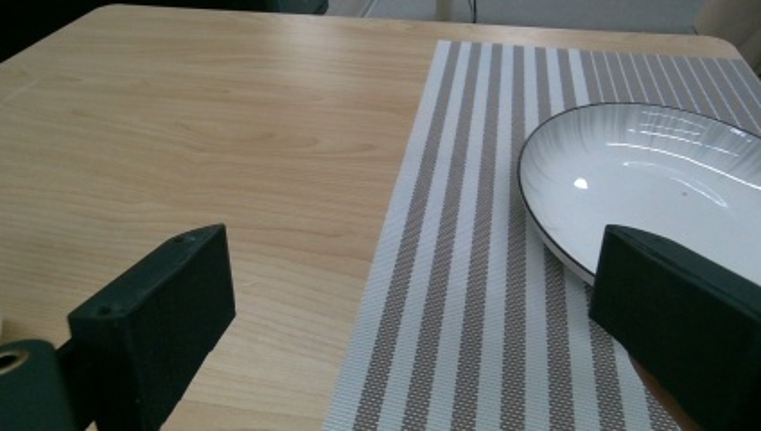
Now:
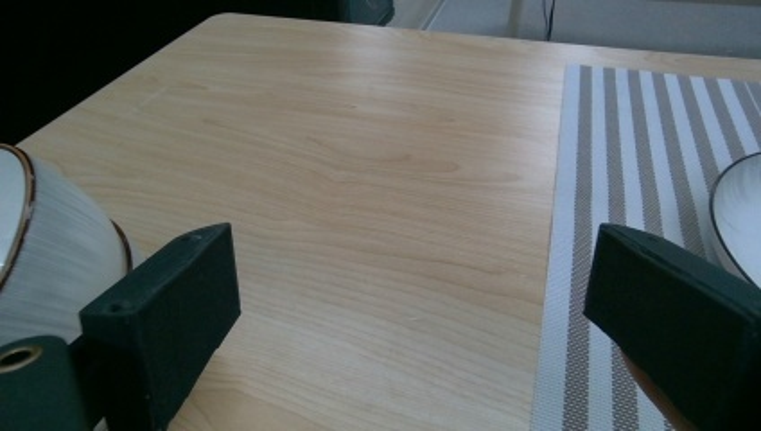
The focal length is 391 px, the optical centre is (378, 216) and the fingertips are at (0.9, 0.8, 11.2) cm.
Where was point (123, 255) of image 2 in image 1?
out of view
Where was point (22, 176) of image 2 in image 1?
out of view
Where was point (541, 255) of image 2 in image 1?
[379, 216]
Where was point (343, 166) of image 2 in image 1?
[207, 148]
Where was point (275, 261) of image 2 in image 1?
[123, 242]
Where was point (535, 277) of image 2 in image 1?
[371, 236]
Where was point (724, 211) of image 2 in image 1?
[539, 163]
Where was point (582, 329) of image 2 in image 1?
[403, 279]
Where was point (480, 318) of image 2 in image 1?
[311, 278]
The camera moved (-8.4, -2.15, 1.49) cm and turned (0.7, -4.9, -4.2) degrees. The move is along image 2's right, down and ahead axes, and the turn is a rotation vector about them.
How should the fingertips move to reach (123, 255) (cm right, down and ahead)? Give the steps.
Same point in image 1: out of view, so can't triangulate
Depth by eye ≈ 15.2 cm
Right of the camera = (x − centre x) × depth / focal length = (123 − 378) × 15.2 / 391 = -9.9 cm
Down from the camera = (y − centre y) × depth / focal length = (255 − 216) × 15.2 / 391 = 1.5 cm
From the fingertips = (right, down, depth) − fingertips = (-9.9, 1.5, 15.2) − (0.9, 0.8, 11.2) = (-10.8, 0.7, 4.0) cm
Between the fingers? no
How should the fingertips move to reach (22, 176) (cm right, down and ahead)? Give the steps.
Same point in image 1: out of view, so can't triangulate
Depth by eye ≈ 12.6 cm
Right of the camera = (x − centre x) × depth / focal length = (22 − 378) × 12.6 / 391 = -11.5 cm
Down from the camera = (y − centre y) × depth / focal length = (176 − 216) × 12.6 / 391 = -1.3 cm
From the fingertips = (right, down, depth) − fingertips = (-11.5, -1.3, 12.6) − (0.9, 0.8, 11.2) = (-12.4, -2.1, 1.4) cm
Between the fingers? no
